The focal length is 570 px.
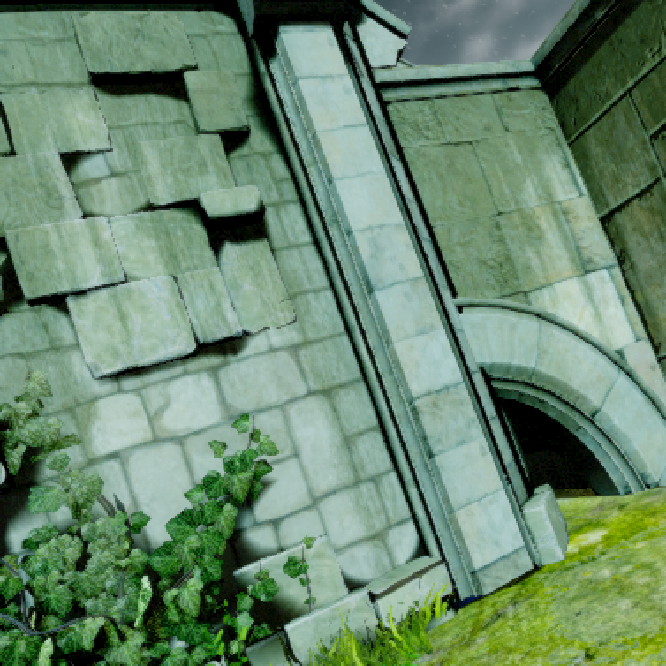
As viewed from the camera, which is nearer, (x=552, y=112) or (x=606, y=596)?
(x=606, y=596)

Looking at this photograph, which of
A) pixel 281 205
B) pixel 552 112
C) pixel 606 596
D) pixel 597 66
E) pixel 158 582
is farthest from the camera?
pixel 552 112

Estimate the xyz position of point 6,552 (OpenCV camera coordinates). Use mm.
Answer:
(-1988, 1372, 3794)

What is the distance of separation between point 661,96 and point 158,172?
4.52m

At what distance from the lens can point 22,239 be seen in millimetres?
4248

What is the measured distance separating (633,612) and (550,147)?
4.95m

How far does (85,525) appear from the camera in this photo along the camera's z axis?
3869 mm

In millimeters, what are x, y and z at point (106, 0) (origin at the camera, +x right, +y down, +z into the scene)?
(-1761, -2658, 4976)

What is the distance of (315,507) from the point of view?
4.27 m

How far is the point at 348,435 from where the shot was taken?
4.47 meters

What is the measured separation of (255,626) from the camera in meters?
3.86

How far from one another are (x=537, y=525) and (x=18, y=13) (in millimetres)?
5669

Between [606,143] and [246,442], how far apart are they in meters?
4.75

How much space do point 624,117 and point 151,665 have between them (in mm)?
6192

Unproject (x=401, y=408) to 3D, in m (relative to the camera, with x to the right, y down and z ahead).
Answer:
(0.56, 0.60, 4.36)

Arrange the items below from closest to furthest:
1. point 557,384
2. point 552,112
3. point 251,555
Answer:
1. point 251,555
2. point 557,384
3. point 552,112

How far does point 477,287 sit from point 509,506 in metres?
2.20

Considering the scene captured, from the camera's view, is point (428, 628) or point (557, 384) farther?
point (557, 384)

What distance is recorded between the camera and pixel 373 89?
5605 mm

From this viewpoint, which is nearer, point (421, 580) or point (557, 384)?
point (421, 580)

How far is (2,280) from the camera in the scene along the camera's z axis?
13.9 feet

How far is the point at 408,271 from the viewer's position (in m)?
4.55

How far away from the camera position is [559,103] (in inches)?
245
